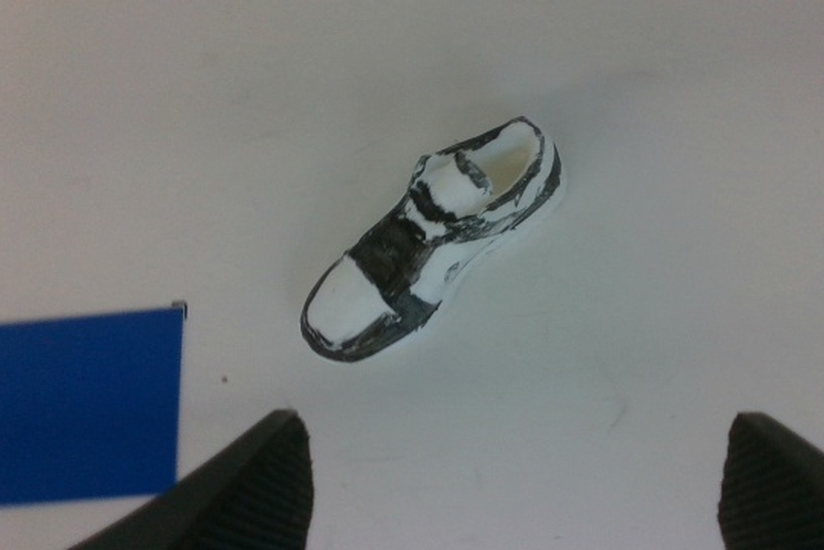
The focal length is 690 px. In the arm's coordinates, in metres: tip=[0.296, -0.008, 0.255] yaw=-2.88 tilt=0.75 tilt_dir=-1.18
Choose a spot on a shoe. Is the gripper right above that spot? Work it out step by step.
Shoe: at (434, 237)
Spot straight below the gripper: (549, 527)
Offset right in the picture: about -0.047 m
Offset up in the picture: about 0.125 m
Picture right, in the arm's axes = (cos(yaw), sin(yaw)) = (cos(-2.88), sin(-2.88)) = (-0.966, -0.259)
Picture up, in the arm's axes = (-sin(yaw), cos(yaw)) = (0.259, -0.966)
Move = offset right * picture right + offset up * picture up = -0.047 * (-0.966, -0.259) + 0.125 * (0.259, -0.966) = (0.078, -0.109) m
Target = tip + move = (0.296, -0.008) + (0.078, -0.109) = (0.374, -0.117) m
Length of the move = sqrt(0.078^2 + (-0.109)^2) = 0.134 m
Lined up (within 0.02 m)? 0.134 >= 0.02, so no
